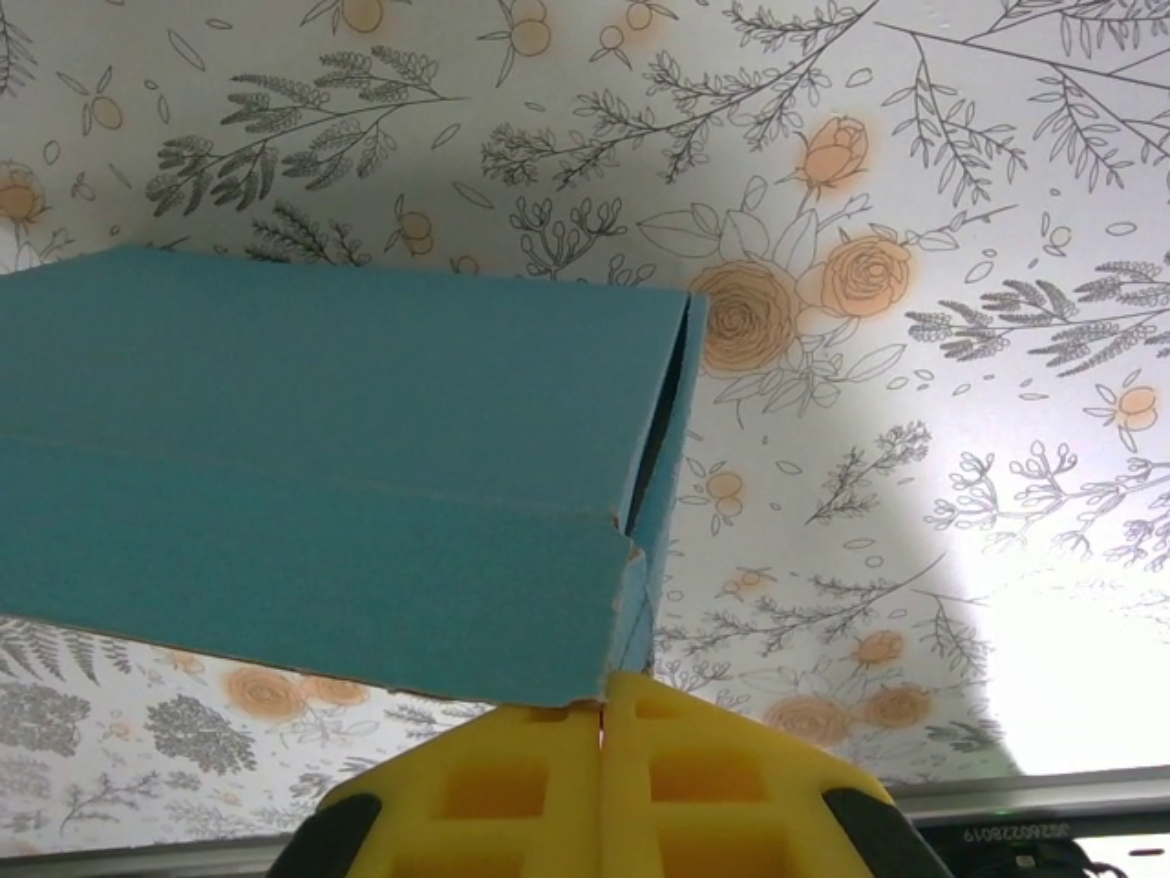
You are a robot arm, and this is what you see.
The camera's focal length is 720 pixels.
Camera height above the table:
22.5 cm
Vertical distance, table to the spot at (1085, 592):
0.0 cm
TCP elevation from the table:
16.3 cm
